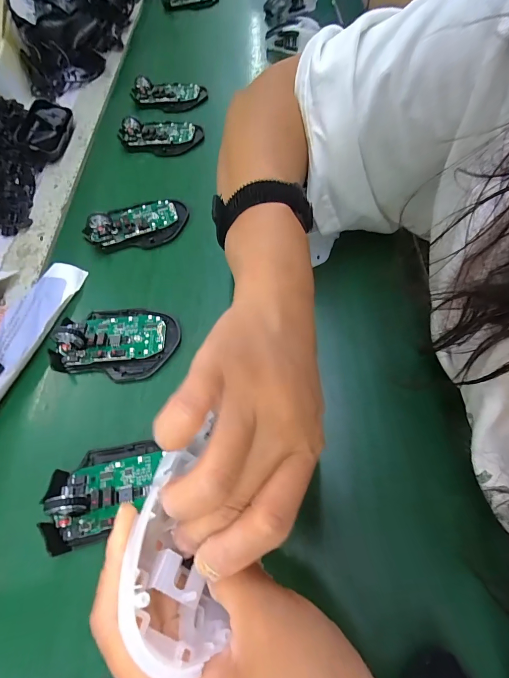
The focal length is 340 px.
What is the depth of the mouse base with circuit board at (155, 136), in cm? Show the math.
Edges: (117, 133), (202, 141)
Physical size: about 11.8 cm
Apparent size = sqrt((202 - 117)^2 + (141 - 133)^2) = 85 px
Distance = focal length * physical size / apparent size = 340 * 11.8 / 85 = 47.2 cm
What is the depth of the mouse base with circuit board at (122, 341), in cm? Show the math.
Edges: (48, 350), (177, 349)
Physical size: about 11.8 cm
Apparent size = sqrt((177 - 48)^2 + (350 - 349)^2) = 129 px
Distance = focal length * physical size / apparent size = 340 * 11.8 / 129 = 31.1 cm
